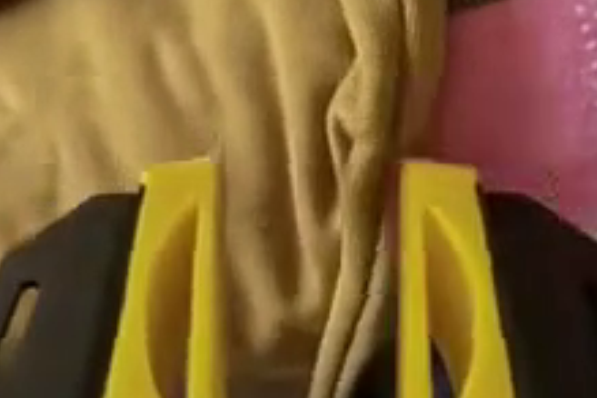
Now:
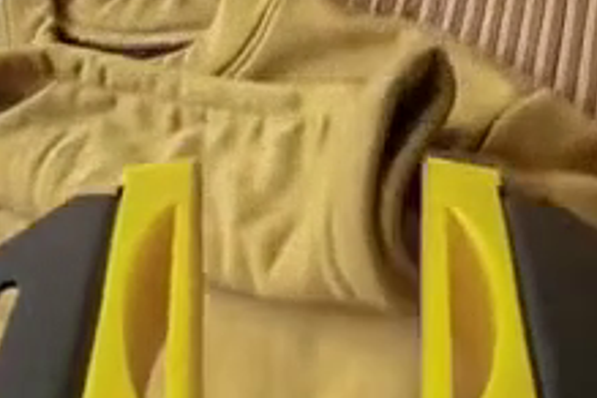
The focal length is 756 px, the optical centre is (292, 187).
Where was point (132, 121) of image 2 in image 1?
out of view
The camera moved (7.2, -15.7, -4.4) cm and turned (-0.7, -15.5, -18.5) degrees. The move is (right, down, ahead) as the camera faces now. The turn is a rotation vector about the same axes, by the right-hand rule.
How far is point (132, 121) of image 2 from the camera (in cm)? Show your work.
Match in image 1: out of view, so can't triangulate
Estimated depth ≈ 34.9 cm
